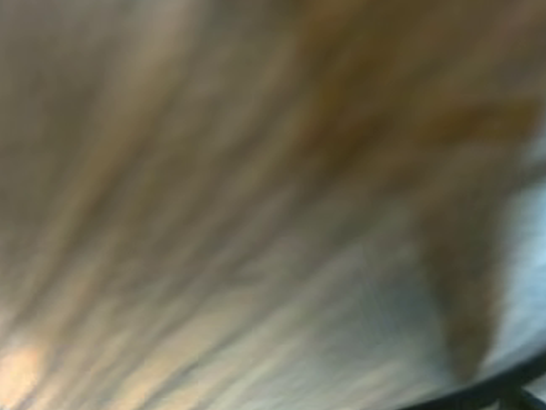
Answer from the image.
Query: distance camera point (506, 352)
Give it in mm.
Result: 101
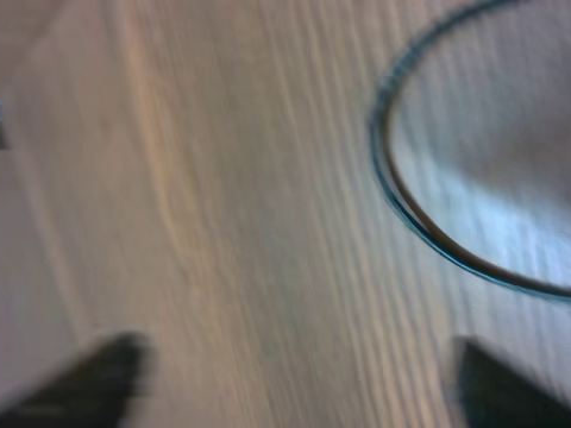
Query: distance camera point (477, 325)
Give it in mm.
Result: 176
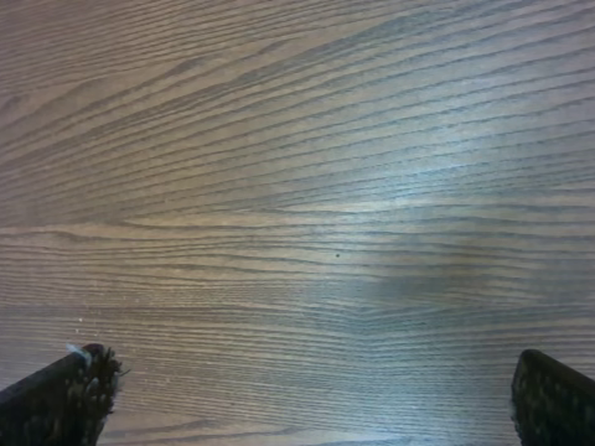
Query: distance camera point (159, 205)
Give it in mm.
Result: 329
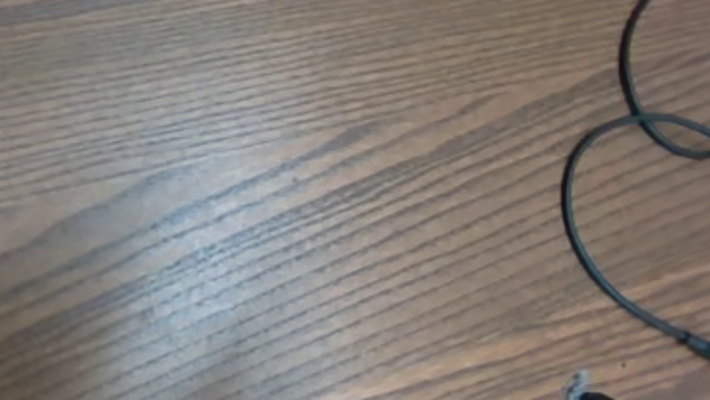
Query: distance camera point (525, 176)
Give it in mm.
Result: 350
